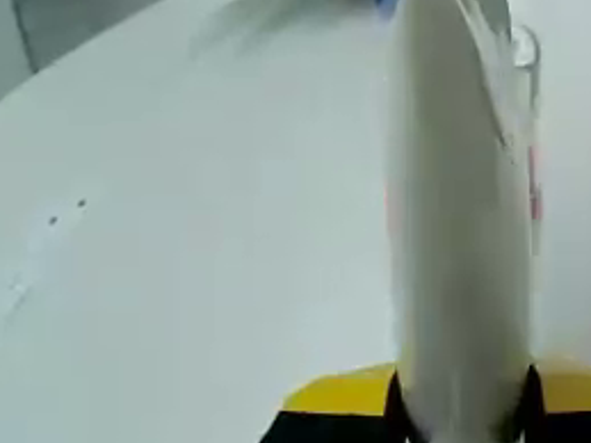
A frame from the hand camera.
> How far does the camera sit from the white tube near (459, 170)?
Approximately 2.7 inches.
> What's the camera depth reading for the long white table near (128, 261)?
About 13.8 inches.
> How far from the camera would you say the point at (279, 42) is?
Maybe 26.6 inches.
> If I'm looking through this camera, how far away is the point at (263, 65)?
23.9 inches from the camera.
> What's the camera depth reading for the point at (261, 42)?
I'd say 27.2 inches.
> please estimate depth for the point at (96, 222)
I'd estimate 15.8 inches.
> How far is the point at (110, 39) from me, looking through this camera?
Its depth is about 38.7 inches.
